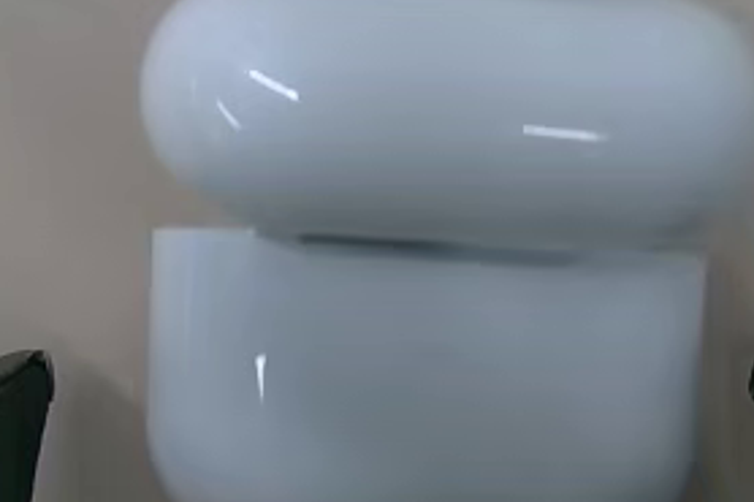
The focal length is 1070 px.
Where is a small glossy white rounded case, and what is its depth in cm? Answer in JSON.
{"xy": [435, 370], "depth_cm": 8.7}
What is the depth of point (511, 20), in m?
0.075
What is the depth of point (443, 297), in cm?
8.6
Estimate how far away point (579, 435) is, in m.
0.087
